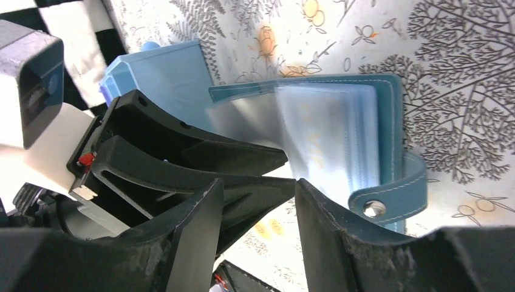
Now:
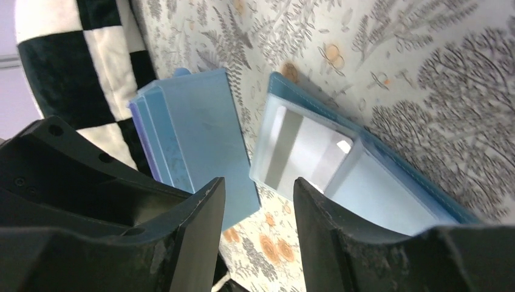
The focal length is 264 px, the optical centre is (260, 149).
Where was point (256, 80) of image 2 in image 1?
[232, 49]
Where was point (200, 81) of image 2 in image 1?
[171, 55]
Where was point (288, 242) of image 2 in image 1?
[278, 219]
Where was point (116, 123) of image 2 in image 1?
[89, 110]
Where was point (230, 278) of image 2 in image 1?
[224, 259]
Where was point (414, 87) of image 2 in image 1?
[404, 38]
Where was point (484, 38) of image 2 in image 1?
out of view
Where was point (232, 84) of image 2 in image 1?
[208, 57]
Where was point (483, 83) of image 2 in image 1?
[483, 24]
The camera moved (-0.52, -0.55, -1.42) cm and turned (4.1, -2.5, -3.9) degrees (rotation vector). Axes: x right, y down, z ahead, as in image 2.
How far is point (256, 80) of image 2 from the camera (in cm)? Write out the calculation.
In image 1: (232, 49)
Lens distortion: small
Corrected for the turn = (232, 49) rotated by (-4.1, 2.5, 3.9) degrees = (250, 69)
Disparity in y = 69 − 80 = -11 px
Pixels from centre = 69 − 149 = -80 px
Depth = (focal length × move down − pixels from centre × move ahead) ÷ disparity = (264 × (-0.55) − (-80) × (-1.42)) ÷ (-11) = (-145.2 − 113.6) ÷ (-11) = -258.8 ÷ (-11) = 23.5 cm
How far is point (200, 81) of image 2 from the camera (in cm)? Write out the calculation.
In image 1: (171, 55)
Lens distortion: small
Corrected for the turn = (171, 55) rotated by (-4.1, 2.5, 3.9) degrees = (191, 72)
Disparity in x = 191 − 200 = -9 px, too small to triangulate
Depth by eye ≈ 25.6 cm
